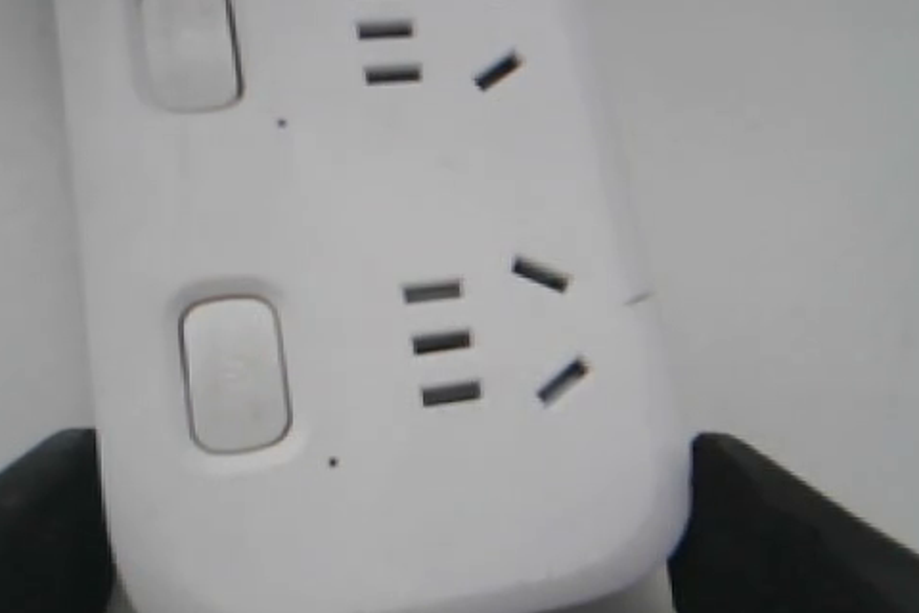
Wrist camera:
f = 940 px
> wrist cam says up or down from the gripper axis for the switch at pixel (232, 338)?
up
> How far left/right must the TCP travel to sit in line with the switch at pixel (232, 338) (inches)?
0.7 to the left
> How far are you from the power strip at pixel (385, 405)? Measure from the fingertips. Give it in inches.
1.1
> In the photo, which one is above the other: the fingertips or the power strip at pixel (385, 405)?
the power strip at pixel (385, 405)
